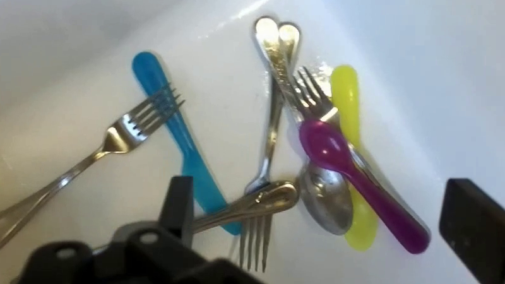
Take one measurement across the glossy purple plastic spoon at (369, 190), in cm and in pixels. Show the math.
Actual size ≈ 15.5 cm
Edges: (302, 123), (426, 247)
Size in pixels = √((426 - 302)² + (247 - 123)²) = 175 px
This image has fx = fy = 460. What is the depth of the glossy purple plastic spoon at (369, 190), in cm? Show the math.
Distance from the camera = focal length × actual size / size in pixels = 460 × 15.5 / 175 = 40.7 cm
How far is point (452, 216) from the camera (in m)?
0.152
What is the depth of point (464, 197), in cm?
14.3
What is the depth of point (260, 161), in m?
0.402
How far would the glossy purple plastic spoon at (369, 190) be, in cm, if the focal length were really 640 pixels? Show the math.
Distance from the camera = focal length × actual size / size in pixels = 640 × 15.5 / 175 = 56.7 cm
